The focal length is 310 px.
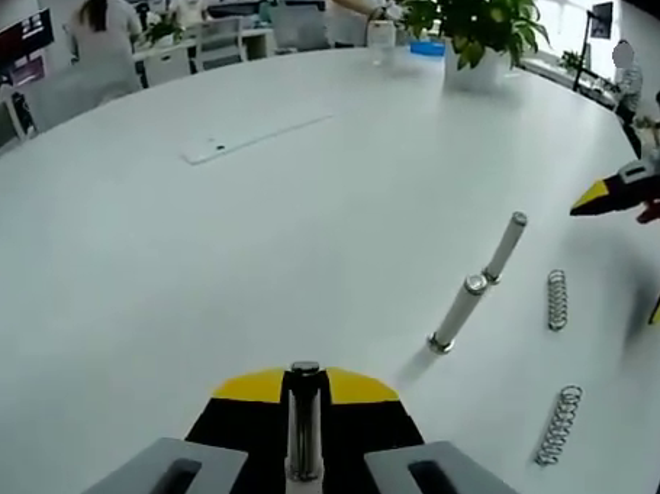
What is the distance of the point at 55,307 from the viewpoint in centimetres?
17.1

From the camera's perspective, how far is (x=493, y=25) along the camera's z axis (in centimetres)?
48.4

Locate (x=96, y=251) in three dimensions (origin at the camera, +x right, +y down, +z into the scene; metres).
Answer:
(-0.213, 0.008, 0.222)

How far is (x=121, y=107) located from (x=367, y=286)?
74.6cm

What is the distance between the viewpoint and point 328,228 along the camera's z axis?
25.2cm

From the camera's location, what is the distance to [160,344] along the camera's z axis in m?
0.166

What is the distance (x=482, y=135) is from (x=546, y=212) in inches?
7.82

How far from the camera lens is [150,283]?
0.201 meters

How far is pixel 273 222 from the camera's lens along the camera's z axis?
10.10 inches

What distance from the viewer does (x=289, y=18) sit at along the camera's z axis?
84.59 inches

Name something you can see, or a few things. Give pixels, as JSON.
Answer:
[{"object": "pin", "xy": [303, 425]}]

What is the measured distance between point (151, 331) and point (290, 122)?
1.159 ft

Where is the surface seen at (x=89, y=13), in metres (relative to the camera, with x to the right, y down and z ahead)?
(-1.531, -1.483, 1.049)

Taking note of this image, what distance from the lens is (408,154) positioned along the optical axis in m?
0.355

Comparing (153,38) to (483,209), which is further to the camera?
(153,38)

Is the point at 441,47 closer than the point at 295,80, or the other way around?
the point at 295,80

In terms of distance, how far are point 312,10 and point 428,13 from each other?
234.5cm

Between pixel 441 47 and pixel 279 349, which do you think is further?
pixel 441 47
